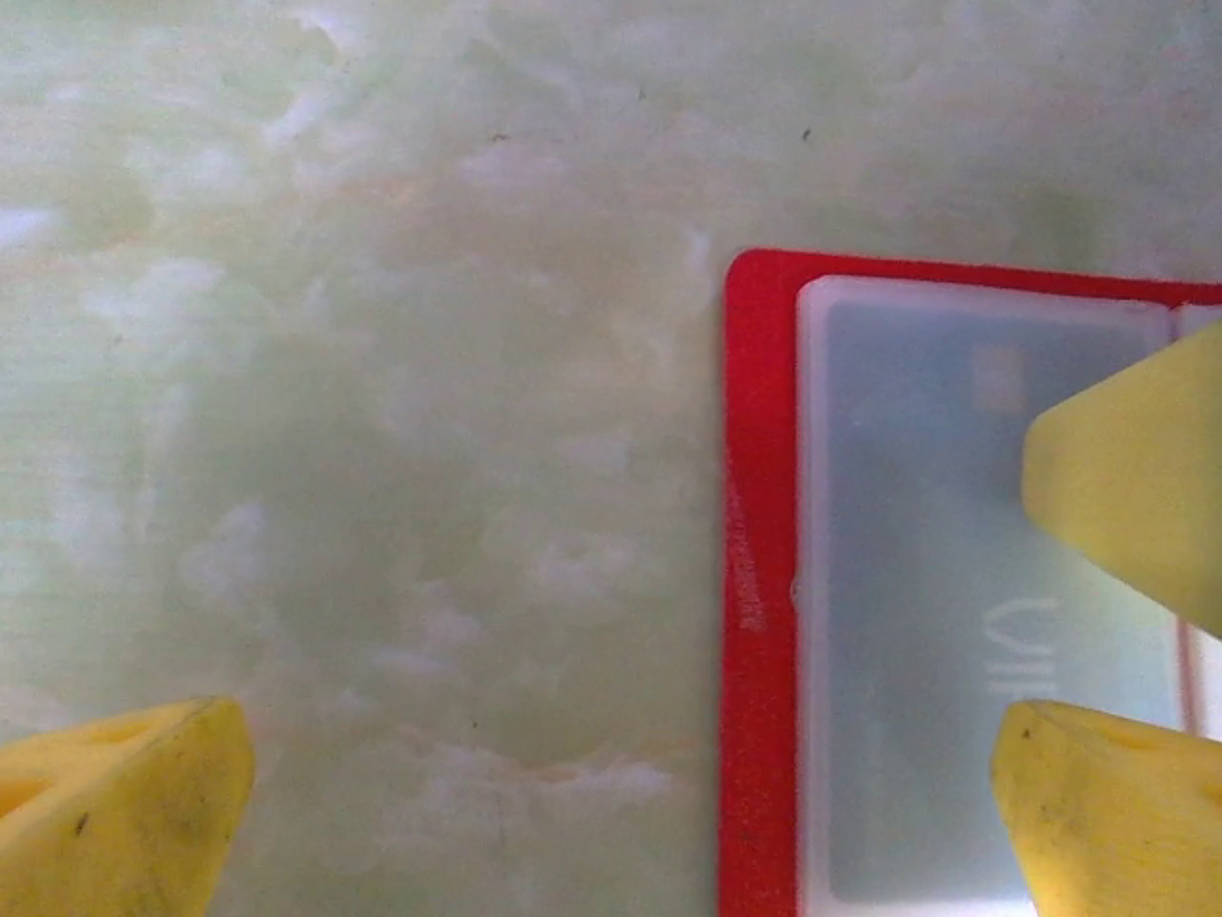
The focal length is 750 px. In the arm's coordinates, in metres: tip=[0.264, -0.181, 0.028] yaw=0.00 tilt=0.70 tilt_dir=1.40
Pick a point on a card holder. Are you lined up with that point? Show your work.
Card holder: pixel (760, 574)
Spot straight below the gripper: (605, 679)
Error right in the picture ≈ 0.023 m
Error up in the picture ≈ 0.016 m
Picture right, in the arm's axes = (cos(yaw), sin(yaw)) = (cos(0.00), sin(0.00)) = (1.000, 0.000)
Picture up, in the arm's axes = (-sin(yaw), cos(yaw)) = (0.000, 1.000)
Move = error right · picture right + error up · picture up = 0.023 · (1.000, 0.000) + 0.016 · (0.000, 1.000) = (0.023, 0.016) m
New position = tip + move = (0.264, -0.181) + (0.023, 0.016) = (0.287, -0.165) m
Length of the move = √(0.023² + 0.016²) = 0.028 m
Lined up (within 0.02 m)? 0.028 ≥ 0.02, so no
